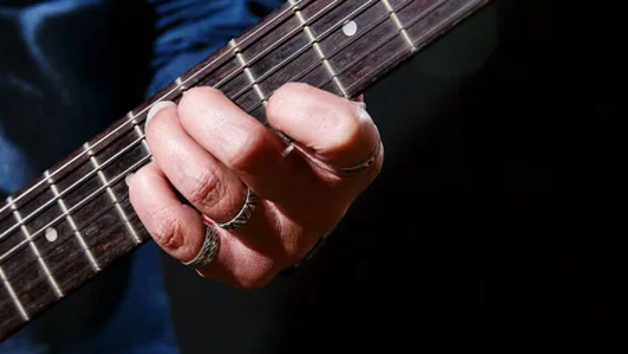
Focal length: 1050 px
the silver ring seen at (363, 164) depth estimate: 43.1 centimetres
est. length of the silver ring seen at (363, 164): 2.0 centimetres
